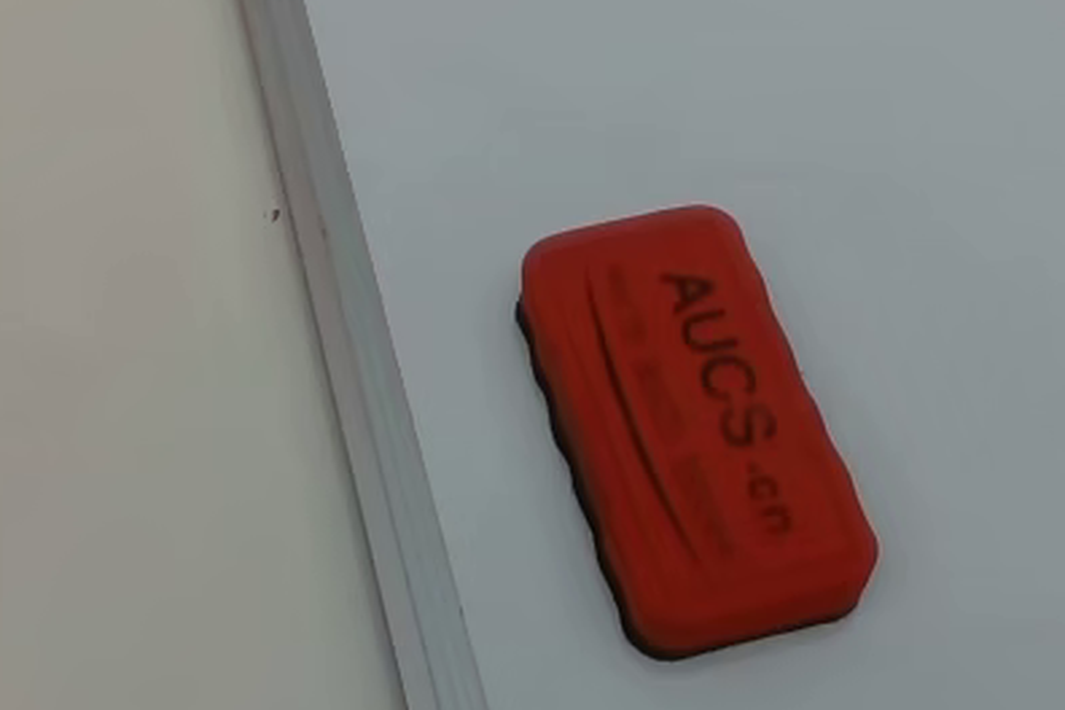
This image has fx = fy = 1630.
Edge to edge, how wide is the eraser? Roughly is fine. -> That'd be about 6 centimeters.
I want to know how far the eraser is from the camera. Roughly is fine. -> The camera is 36 centimeters from the eraser.
